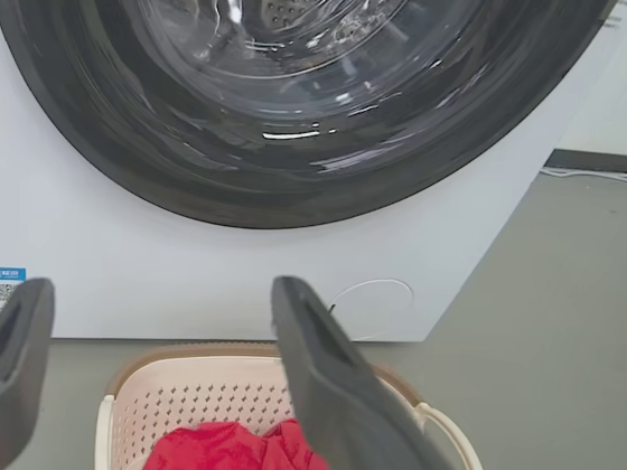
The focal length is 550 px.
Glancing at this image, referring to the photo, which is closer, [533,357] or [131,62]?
[131,62]

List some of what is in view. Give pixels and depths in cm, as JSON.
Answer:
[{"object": "basket", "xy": [185, 392], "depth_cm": 53.8}]

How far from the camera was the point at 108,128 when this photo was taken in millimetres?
438

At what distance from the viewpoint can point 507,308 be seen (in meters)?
0.917

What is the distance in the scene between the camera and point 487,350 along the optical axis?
840 mm

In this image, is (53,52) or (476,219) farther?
(476,219)

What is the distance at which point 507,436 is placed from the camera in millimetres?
735

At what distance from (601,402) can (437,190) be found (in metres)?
0.417

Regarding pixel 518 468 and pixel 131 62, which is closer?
pixel 131 62

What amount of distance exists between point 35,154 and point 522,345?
0.709 metres

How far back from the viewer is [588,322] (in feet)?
3.113

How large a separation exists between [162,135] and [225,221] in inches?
4.32

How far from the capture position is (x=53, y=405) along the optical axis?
22.56 inches

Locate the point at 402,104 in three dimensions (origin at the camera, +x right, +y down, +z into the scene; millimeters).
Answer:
(77, -119, 529)

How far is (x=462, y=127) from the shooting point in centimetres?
54.3

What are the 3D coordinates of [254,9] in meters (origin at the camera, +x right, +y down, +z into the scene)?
(-0.049, -0.192, 0.464)

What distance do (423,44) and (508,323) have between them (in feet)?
1.692

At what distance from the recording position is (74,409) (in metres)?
0.579
